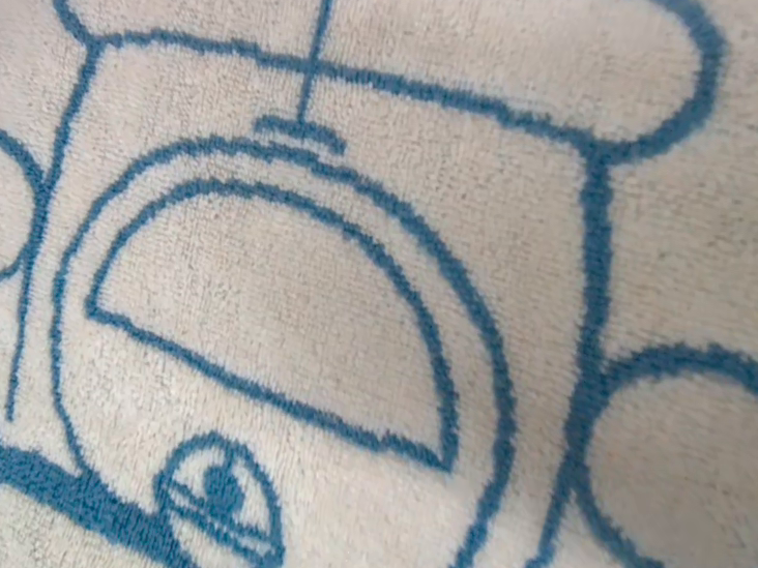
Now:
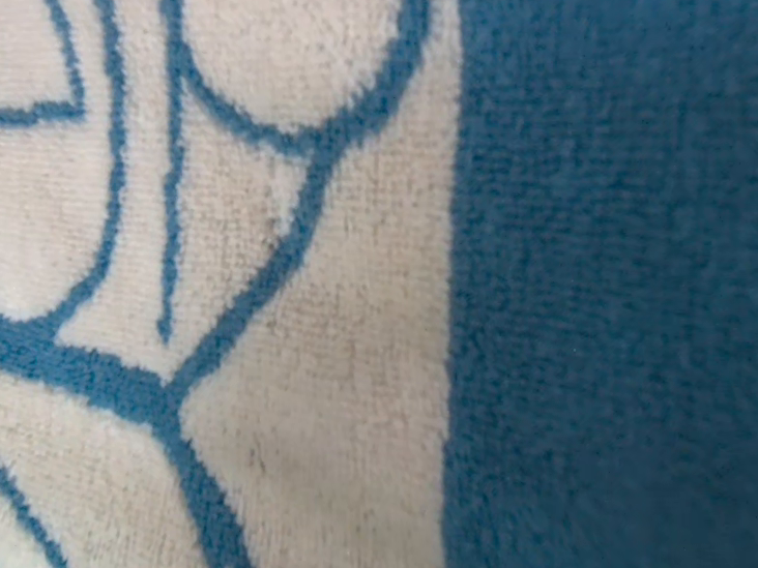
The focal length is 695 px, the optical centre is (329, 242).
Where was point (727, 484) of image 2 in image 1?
out of view
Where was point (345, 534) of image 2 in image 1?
out of view
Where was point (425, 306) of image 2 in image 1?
out of view
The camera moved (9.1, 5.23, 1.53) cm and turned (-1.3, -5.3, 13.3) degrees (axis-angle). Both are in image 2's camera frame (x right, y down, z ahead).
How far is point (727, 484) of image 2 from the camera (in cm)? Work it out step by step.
In image 1: out of view, so can't triangulate
Depth: about 9.1 cm
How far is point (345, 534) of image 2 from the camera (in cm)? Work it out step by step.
In image 1: out of view, so can't triangulate
Depth: about 11.9 cm
